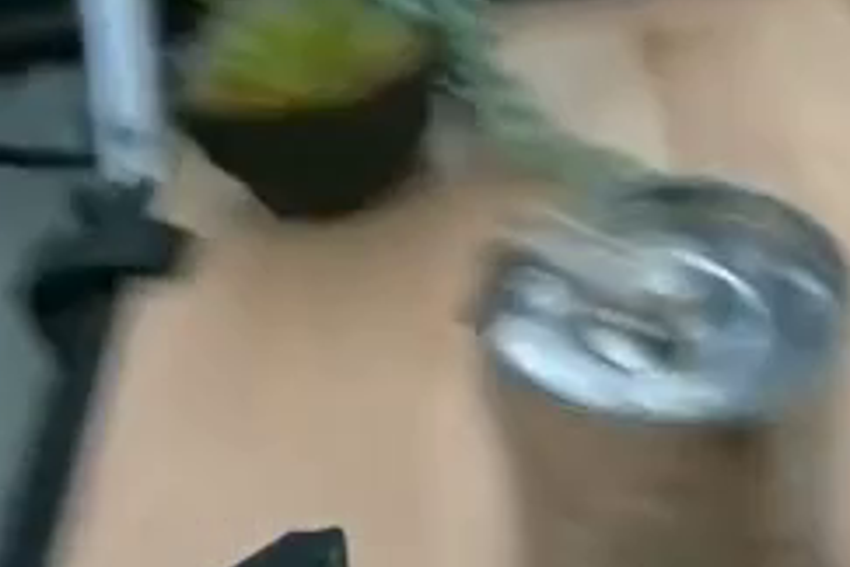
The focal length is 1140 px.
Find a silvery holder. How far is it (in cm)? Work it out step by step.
Position in the image: (669, 418)
Edge pixels: (492, 408), (830, 444)
Size in pixels = √((830 − 492)² + (444 − 408)²) = 340 px
Physical size ≈ 6.8 cm
Distance = focal length × physical size / size in pixels = 1140 × 6.8 / 340 = 22.8 cm
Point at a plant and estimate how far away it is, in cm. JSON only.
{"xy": [313, 68], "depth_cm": 36.5}
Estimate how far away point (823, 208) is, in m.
0.392
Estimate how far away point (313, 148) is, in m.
0.380
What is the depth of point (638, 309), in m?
0.230
